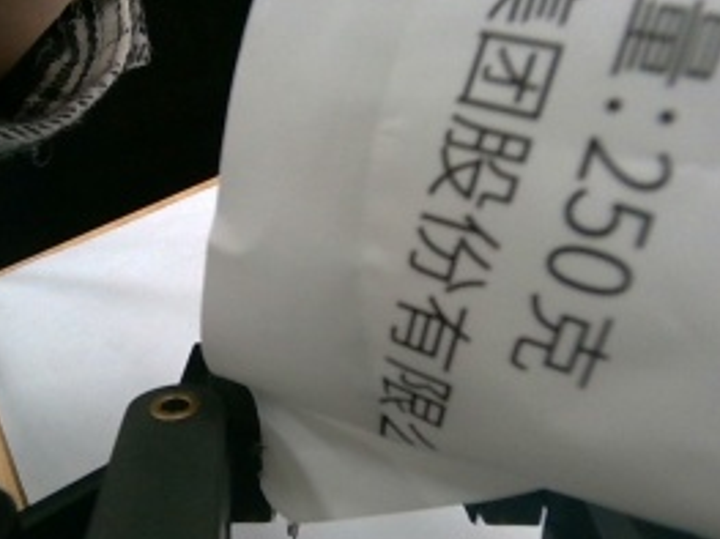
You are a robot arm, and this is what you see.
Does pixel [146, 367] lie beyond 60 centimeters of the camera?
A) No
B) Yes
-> A
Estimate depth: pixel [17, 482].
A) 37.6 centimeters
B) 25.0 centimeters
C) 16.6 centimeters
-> B
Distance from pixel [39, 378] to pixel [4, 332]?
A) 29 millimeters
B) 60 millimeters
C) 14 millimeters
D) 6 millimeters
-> B
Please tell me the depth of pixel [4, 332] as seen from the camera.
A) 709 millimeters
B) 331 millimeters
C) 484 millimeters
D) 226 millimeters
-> B
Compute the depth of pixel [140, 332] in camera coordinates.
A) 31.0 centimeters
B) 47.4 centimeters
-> A
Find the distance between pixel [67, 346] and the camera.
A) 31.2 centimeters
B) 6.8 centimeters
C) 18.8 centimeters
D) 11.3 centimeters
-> A
